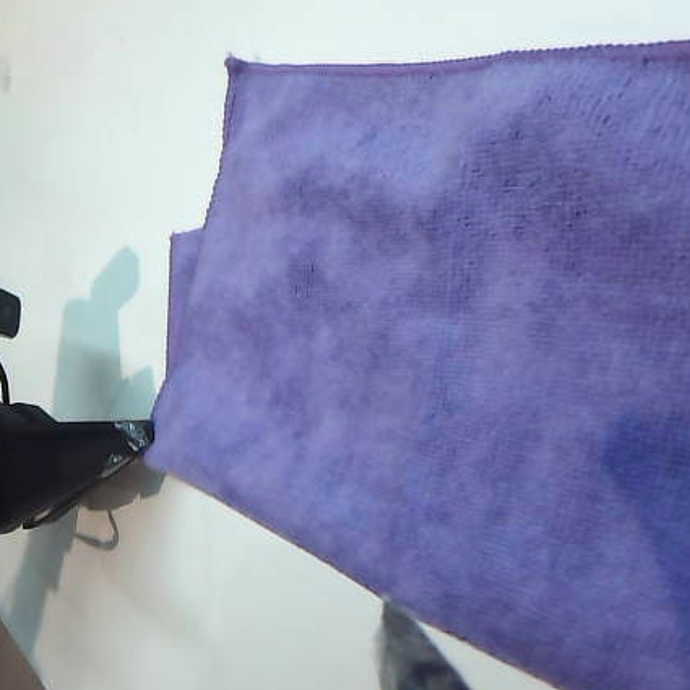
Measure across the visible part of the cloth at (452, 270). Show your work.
Actual size ~ 17.1 cm
Opposite edges: (452, 62), (452, 632)
Size in pixels = 632 - 62 = 570 px
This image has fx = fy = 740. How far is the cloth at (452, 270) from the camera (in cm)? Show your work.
Distance = focal length * actual size / size in pixels = 740 * 17.1 / 570 = 22.2 cm
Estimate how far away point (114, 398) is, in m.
0.409
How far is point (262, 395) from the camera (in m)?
0.293
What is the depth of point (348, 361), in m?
0.258
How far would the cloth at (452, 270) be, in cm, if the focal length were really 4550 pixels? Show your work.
Distance = focal length * actual size / size in pixels = 4550 * 17.1 / 570 = 136.5 cm
